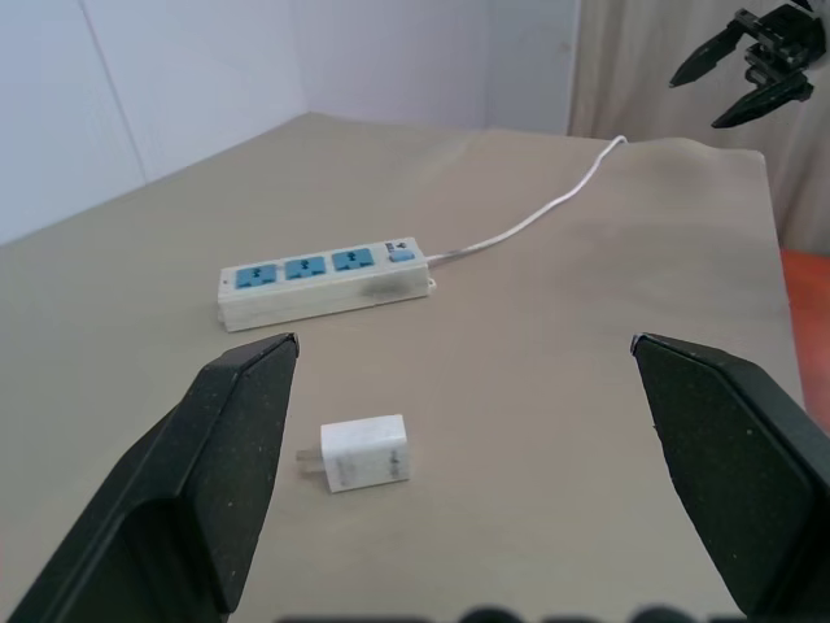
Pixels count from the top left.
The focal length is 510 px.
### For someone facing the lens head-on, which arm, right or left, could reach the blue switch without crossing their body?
right

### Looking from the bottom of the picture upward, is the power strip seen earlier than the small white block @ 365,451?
no

